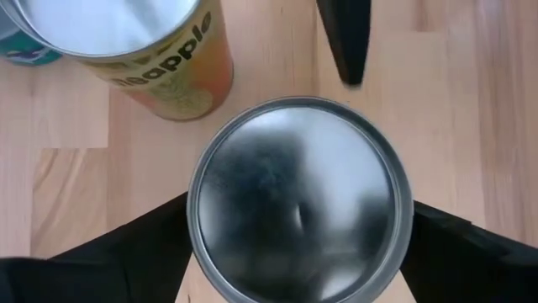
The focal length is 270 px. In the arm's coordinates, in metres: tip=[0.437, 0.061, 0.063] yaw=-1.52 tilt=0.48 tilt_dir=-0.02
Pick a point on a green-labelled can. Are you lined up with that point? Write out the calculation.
Green-labelled can: pixel (299, 198)
Where the gripper would land: (293, 198)
Error right in the picture: about -0.002 m
Error up in the picture: about 0.002 m
Picture right, in the arm's axes = (cos(yaw), sin(yaw)) = (cos(-1.52), sin(-1.52)) = (0.051, -0.999)
Picture up, in the arm's axes = (-sin(yaw), cos(yaw)) = (0.999, 0.051)
Move = error right * picture right + error up * picture up = -0.002 * (0.051, -0.999) + 0.002 * (0.999, 0.051) = (0.002, 0.002) m
Goal = tip + move = (0.437, 0.061) + (0.002, 0.002) = (0.439, 0.063) m
Distance to move = sqrt(0.002^2 + 0.002^2) = 0.003 m
Lined up (within 0.02 m)? 0.003 < 0.02, so yes
